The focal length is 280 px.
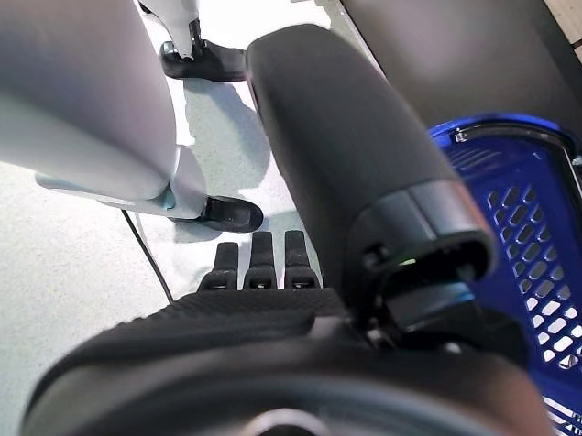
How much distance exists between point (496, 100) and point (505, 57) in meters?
0.064

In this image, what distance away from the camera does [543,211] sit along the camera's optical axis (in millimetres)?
358

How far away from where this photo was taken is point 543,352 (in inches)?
16.04

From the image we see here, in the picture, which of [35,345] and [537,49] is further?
[35,345]

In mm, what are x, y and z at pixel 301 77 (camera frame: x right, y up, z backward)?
(3, 36, -70)

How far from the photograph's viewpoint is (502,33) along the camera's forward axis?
35.7cm

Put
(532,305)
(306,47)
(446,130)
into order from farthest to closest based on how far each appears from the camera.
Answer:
1. (532,305)
2. (446,130)
3. (306,47)

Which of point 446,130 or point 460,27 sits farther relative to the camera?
point 460,27

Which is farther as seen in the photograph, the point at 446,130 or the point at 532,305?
the point at 532,305

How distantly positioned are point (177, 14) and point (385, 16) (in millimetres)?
393

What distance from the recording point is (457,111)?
49.8cm

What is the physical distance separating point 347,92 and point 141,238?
560 mm

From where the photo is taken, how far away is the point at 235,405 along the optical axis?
0.158ft

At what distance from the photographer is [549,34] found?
0.304 metres

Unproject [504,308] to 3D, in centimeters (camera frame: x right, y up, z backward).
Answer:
(33.9, -14.3, -44.7)

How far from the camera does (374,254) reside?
0.055m

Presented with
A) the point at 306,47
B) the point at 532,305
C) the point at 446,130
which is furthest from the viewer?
the point at 532,305

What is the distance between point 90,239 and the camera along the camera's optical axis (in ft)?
1.695

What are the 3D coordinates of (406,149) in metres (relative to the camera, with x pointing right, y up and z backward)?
(0.024, 0.014, -0.058)

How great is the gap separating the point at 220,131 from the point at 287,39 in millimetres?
515

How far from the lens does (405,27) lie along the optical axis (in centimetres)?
51.3

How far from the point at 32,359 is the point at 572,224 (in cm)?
85.0
